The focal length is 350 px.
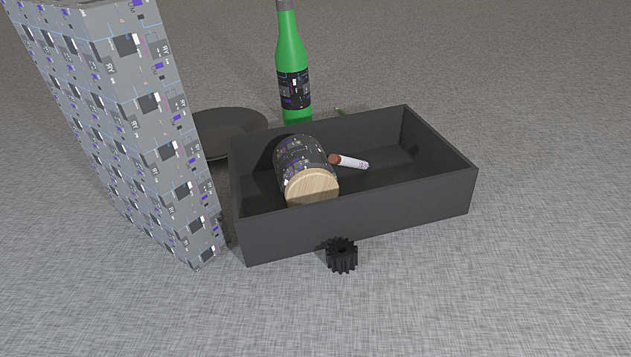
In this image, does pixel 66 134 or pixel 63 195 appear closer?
pixel 63 195

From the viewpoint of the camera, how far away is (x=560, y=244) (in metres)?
0.417

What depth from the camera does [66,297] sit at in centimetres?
40.8

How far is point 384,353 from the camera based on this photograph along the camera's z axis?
0.330m

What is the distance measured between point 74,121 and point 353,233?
0.359 meters

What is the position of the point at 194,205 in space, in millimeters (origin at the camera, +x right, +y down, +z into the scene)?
(-135, 30, 389)

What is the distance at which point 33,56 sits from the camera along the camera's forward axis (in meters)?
0.375

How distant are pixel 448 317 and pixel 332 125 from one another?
0.329 metres

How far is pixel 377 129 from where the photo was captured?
590 millimetres

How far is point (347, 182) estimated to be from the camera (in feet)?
1.770

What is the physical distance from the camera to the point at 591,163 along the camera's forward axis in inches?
21.18

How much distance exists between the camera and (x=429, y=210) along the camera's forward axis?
44.7 centimetres

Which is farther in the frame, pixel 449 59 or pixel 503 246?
pixel 449 59

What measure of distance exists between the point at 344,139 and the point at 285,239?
237 mm

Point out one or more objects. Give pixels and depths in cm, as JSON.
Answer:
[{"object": "bottle", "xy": [292, 68], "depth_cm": 62.3}, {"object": "gear", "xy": [341, 256], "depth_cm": 39.9}, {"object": "marker", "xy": [347, 161], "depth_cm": 47.2}, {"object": "jar", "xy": [303, 171], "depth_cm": 44.3}]

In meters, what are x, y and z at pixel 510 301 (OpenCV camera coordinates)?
(0.204, 0.129, 0.363)

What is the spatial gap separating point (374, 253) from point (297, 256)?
0.314 feet

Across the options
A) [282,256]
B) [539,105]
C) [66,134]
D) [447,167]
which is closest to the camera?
[282,256]
